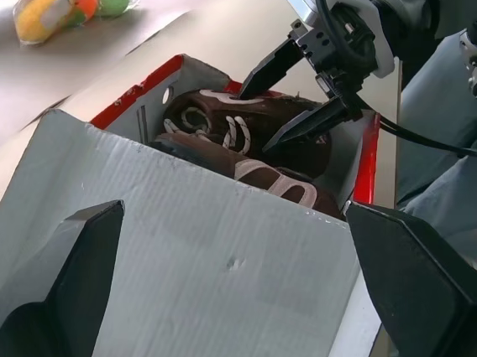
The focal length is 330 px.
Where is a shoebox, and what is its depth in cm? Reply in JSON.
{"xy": [237, 278], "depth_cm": 15.6}
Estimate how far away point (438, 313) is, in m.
0.063
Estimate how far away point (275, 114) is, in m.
0.256
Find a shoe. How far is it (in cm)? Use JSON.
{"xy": [200, 151], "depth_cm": 20.8}
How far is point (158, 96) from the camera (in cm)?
26.2
